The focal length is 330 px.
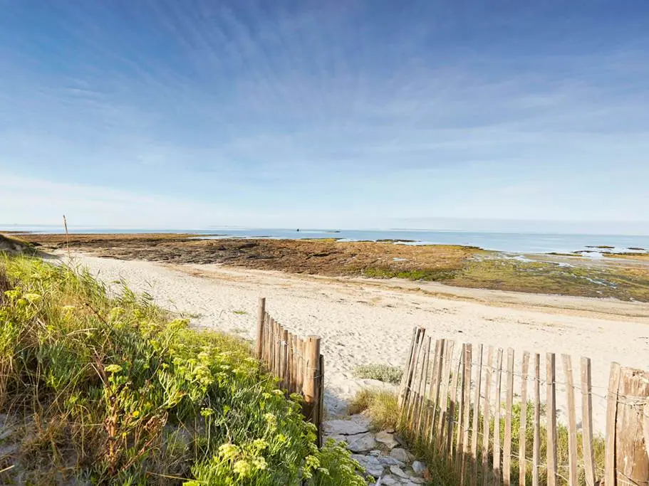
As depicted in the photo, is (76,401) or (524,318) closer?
(76,401)

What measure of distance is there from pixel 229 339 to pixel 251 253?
32.2 metres

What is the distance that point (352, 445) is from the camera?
13.5 feet

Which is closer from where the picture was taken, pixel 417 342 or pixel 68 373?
pixel 68 373

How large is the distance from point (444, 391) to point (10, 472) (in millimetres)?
3592

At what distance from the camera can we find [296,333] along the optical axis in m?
9.78

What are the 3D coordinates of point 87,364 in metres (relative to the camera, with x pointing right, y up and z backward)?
(-1.86, -0.96, -2.62)

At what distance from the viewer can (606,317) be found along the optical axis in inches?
605

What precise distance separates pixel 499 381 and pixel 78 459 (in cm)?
329

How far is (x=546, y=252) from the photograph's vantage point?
5225 centimetres

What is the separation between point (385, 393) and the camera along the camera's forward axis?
17.2ft

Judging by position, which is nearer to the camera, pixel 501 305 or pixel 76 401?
pixel 76 401

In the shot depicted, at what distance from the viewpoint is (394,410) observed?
15.2 ft

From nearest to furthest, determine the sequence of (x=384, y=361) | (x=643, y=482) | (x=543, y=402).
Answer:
(x=643, y=482)
(x=543, y=402)
(x=384, y=361)

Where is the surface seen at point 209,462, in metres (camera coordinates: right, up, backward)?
(-0.76, -1.44, -2.19)

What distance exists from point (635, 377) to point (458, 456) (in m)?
1.94

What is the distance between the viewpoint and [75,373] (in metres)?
2.58

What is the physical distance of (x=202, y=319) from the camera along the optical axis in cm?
977

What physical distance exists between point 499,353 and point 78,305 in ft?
15.1

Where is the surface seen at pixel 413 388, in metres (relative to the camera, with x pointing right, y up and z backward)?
(1.14, -1.88, -4.29)

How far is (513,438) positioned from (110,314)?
16.0 ft

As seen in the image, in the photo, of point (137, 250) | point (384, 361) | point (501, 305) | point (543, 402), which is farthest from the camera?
point (137, 250)

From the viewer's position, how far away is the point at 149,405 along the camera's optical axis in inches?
87.4
